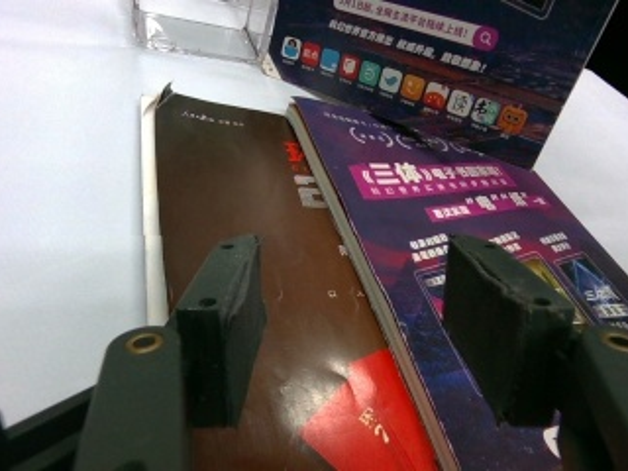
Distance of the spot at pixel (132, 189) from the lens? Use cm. That's 18.2 centimetres.
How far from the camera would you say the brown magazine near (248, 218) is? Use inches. It's roughly 7.3 inches from the lens.
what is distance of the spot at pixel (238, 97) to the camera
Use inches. The camera is 10.2 inches from the spot at pixel (238, 97).
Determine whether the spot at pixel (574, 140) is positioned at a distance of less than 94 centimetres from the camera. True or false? true
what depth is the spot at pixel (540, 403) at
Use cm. It's 7.5 centimetres away.
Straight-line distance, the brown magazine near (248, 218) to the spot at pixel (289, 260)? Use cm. About 2.7 centimetres, straight-line.
